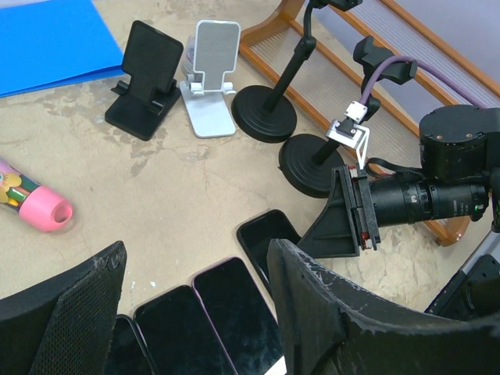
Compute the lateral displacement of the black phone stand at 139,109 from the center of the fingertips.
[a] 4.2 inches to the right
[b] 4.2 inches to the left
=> b
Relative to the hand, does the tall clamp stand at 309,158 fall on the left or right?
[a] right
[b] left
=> a
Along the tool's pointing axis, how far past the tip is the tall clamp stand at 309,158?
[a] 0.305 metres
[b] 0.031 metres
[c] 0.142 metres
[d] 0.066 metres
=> a
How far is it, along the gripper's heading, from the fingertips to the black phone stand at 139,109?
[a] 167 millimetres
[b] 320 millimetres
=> b
